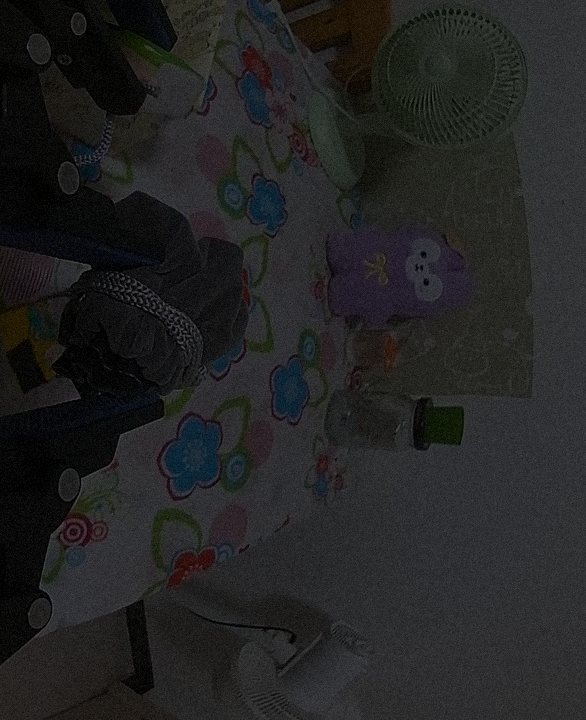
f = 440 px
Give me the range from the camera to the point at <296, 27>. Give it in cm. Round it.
74 centimeters.
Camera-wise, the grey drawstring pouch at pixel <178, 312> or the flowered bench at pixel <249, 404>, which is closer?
The grey drawstring pouch.
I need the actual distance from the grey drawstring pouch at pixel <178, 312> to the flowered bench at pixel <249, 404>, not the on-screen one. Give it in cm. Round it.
35 centimeters.
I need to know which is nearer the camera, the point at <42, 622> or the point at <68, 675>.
The point at <42, 622>.
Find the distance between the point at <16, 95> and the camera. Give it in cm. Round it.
6 centimeters.
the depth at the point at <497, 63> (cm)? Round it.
39 centimeters.
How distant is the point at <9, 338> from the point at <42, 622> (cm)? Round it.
20 centimeters.
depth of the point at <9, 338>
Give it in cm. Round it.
21 centimeters.
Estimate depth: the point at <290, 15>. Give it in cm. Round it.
77 centimeters.
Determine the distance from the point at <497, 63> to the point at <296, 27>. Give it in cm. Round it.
55 centimeters.
